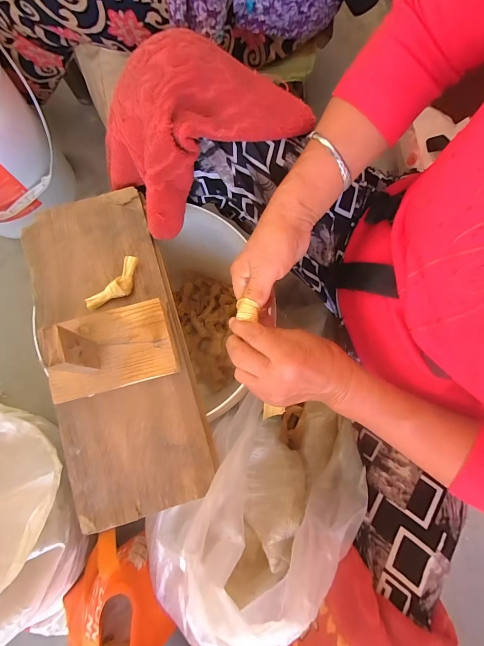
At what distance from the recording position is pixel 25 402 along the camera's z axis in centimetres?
67.1

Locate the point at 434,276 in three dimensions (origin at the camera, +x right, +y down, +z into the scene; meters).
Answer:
(0.155, -0.038, 0.254)

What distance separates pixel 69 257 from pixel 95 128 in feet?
2.025

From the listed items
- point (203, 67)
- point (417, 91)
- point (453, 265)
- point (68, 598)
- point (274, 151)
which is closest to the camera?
point (453, 265)

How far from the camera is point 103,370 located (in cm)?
35.3

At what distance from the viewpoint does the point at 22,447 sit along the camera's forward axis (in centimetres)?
40.0

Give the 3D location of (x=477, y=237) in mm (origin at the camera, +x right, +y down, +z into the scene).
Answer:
(164, -60, 218)

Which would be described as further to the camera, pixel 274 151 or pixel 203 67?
pixel 274 151

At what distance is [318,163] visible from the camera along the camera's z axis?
0.960 feet

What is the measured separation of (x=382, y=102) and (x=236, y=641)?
1.495 ft

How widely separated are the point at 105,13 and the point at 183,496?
670 millimetres

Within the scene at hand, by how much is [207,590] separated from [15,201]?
71.8 cm

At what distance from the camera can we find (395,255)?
304 millimetres

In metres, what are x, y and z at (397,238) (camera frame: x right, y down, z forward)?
(0.148, -0.080, 0.298)

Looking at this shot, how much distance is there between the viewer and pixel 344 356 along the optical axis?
31.0cm

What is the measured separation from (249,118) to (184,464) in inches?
14.98

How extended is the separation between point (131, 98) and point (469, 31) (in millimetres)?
289

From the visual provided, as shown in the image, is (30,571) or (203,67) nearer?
(203,67)

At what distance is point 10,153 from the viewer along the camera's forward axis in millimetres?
563

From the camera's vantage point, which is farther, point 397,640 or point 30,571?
point 30,571

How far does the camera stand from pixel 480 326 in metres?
0.226

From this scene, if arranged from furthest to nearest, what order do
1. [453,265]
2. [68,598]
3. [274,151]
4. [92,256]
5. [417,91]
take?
[68,598]
[92,256]
[274,151]
[417,91]
[453,265]

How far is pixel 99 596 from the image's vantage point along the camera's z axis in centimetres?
44.5
